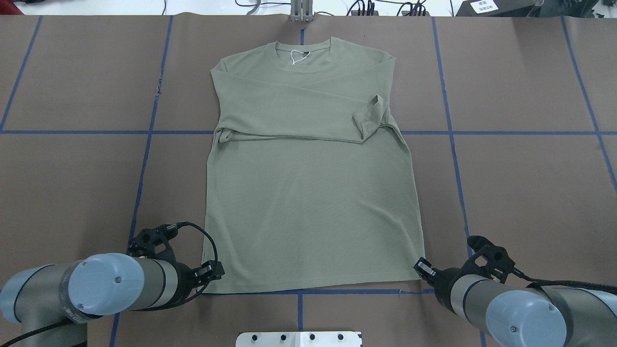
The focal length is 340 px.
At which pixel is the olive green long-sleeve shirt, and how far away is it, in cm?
(331, 198), 83.5 cm
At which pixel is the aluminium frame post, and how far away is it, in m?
(301, 10), 0.989 m
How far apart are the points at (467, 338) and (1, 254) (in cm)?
106.0
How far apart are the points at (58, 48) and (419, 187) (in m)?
1.097
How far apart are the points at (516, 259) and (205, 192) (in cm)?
76.1
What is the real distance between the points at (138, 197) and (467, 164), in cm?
83.3
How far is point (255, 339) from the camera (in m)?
0.710
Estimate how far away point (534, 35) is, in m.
1.026
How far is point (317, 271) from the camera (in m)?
0.768
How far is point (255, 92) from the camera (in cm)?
93.8
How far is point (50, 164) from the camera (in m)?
0.858
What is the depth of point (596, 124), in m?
0.925
